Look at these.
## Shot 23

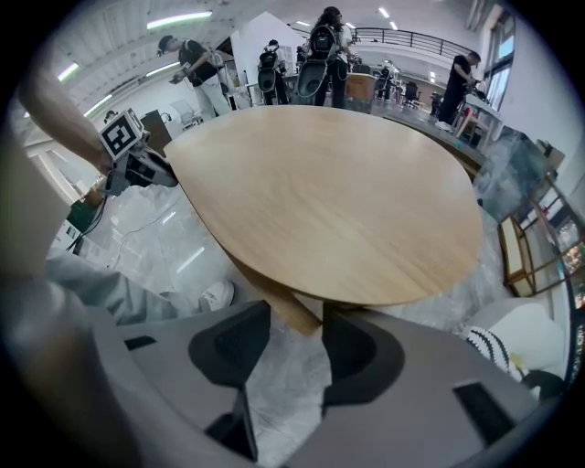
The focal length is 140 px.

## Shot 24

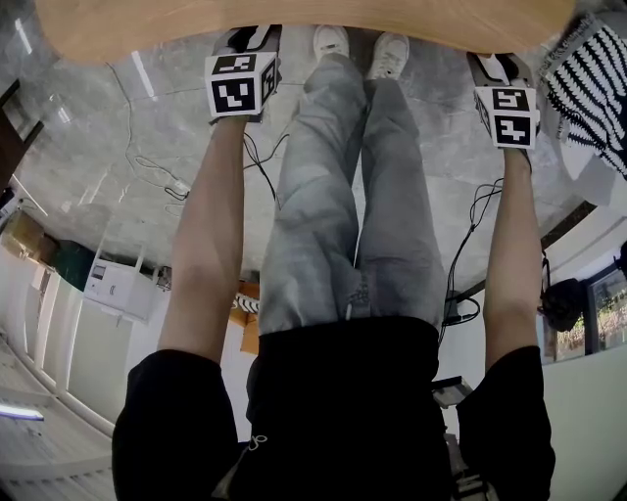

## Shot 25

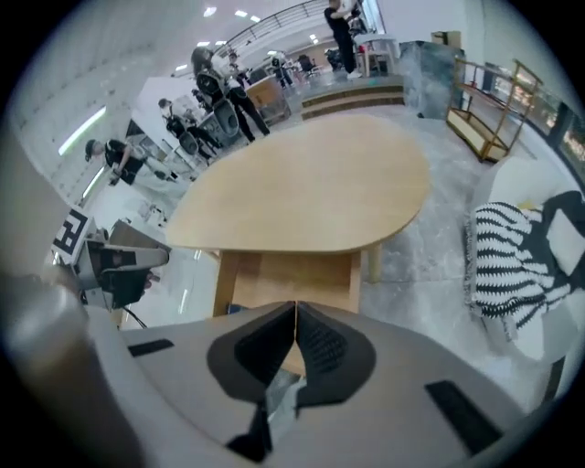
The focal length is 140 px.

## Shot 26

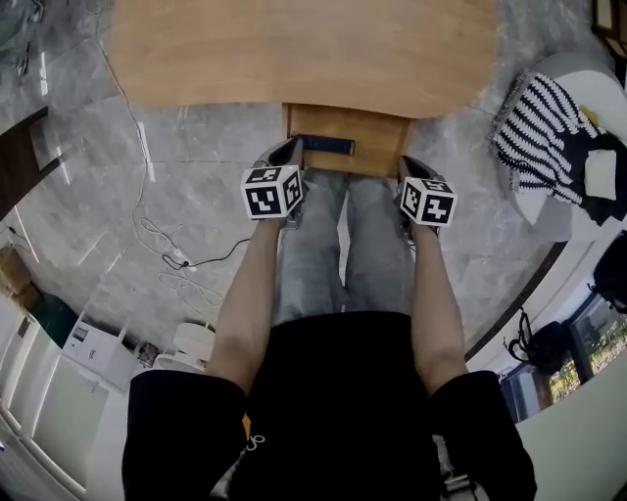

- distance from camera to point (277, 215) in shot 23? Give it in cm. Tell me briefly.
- I'd say 9.3 cm.
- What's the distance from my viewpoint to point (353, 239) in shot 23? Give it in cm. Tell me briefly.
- 8.0 cm or so.
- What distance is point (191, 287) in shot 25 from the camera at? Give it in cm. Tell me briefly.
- I'd say 93.4 cm.
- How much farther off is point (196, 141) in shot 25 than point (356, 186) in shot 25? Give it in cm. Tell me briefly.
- I'd say 164.0 cm.
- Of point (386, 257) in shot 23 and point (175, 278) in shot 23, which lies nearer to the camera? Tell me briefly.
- Point (386, 257) in shot 23 sits closer.
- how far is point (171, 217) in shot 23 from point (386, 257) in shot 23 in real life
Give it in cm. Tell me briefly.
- roughly 119.5 cm
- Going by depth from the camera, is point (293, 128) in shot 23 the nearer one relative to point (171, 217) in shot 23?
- Yes
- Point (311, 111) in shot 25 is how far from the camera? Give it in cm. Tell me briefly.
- About 150.7 cm from the camera.
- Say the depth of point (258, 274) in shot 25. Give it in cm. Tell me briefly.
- It's 34.8 cm away.
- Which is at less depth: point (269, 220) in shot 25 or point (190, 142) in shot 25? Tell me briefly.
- The closer one is point (269, 220) in shot 25.
